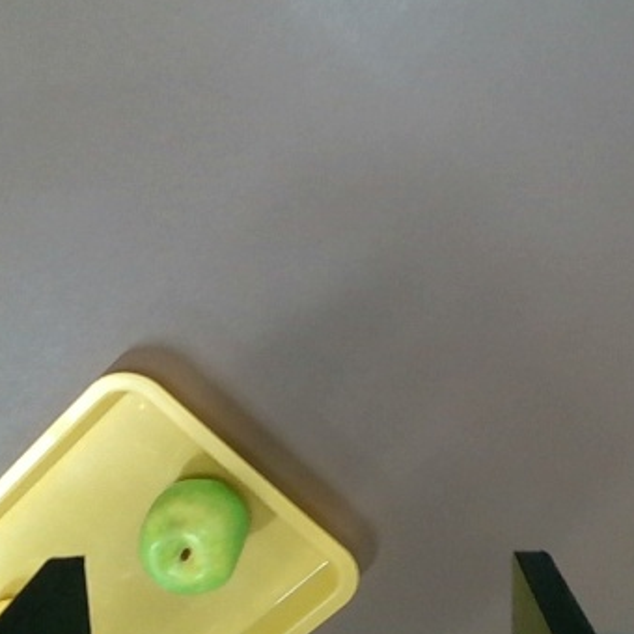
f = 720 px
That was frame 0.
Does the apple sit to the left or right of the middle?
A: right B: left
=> B
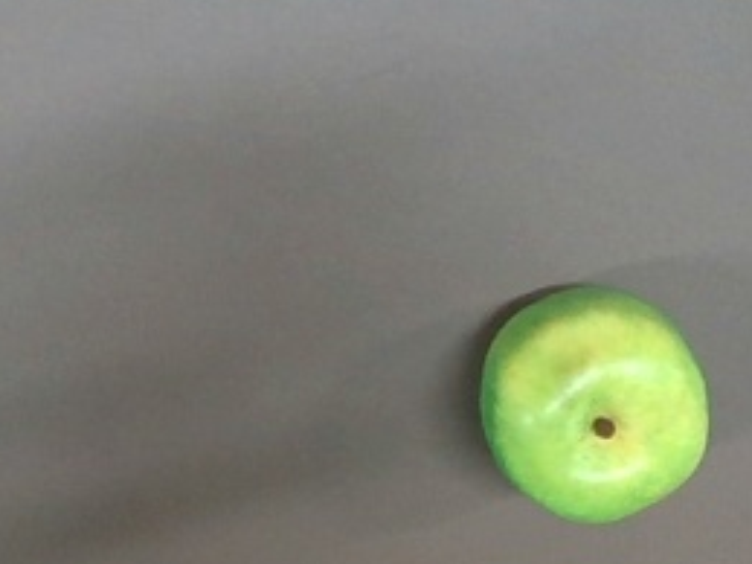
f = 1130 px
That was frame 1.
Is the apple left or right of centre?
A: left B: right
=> B
